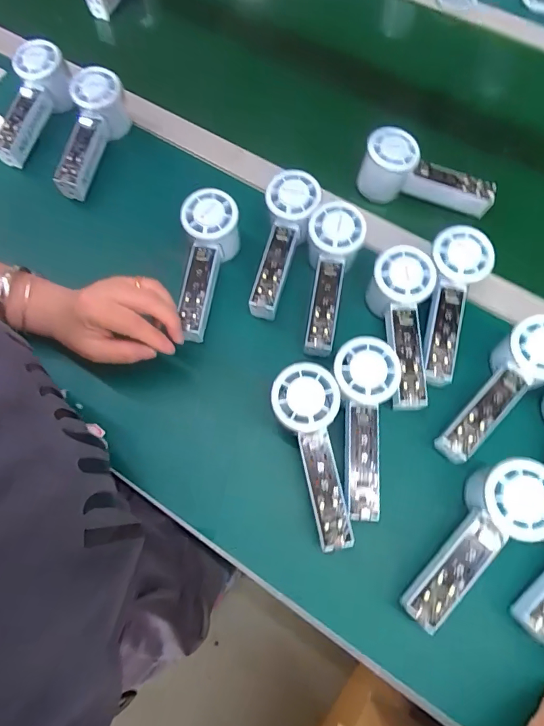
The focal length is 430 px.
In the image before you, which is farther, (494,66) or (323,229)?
(494,66)

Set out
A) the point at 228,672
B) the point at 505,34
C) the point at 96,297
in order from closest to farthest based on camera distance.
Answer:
the point at 96,297 → the point at 505,34 → the point at 228,672

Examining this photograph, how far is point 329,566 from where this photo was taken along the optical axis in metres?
0.373

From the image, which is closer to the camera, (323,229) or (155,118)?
(323,229)

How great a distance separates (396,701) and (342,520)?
50.3 cm

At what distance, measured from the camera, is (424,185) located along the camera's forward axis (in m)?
0.494

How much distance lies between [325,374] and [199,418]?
13.7 cm

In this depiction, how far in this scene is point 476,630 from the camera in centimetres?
35.0

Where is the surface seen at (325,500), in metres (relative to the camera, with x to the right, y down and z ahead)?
(0.045, 0.115, 0.357)

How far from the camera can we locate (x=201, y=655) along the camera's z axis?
96.3 cm

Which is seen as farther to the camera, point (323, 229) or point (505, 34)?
point (505, 34)

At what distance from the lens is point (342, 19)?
75.9 centimetres

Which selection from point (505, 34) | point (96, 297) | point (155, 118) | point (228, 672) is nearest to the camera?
point (96, 297)

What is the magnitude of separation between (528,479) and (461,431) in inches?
2.47

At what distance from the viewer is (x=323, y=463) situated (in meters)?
0.363

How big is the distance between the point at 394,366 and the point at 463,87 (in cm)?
65.8

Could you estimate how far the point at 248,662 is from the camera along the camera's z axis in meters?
0.961

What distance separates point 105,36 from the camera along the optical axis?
2.211ft

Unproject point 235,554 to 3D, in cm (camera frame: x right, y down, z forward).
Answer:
(-3.2, 16.8, 37.4)

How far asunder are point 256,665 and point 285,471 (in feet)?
2.625

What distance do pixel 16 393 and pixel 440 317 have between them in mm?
366

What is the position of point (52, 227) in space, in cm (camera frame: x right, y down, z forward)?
(-29.9, -18.5, 58.2)

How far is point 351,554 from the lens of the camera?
0.377 metres
